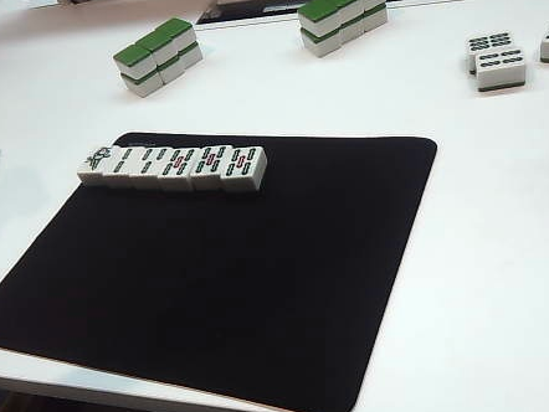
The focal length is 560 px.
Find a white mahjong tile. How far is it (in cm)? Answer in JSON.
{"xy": [244, 175], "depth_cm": 51.3}
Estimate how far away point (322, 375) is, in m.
0.385
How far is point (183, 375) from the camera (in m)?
0.414
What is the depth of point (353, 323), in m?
0.408
